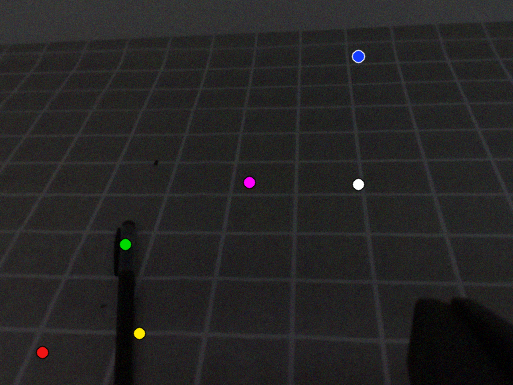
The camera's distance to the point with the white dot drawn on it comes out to 37.3 cm.
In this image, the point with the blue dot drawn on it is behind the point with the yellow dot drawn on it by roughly 22.9 cm.
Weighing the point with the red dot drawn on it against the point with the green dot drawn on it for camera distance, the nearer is the point with the red dot drawn on it.
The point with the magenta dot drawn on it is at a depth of 37.9 cm.
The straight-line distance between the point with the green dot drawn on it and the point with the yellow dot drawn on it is 7.1 cm.
